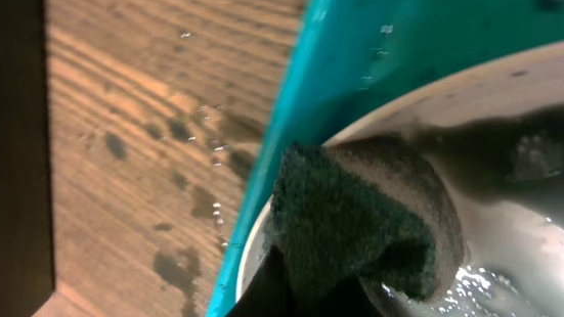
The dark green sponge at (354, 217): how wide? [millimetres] ~32 millimetres
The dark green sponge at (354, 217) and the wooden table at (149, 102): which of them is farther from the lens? the wooden table
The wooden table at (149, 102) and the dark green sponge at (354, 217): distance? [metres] ~0.087 metres
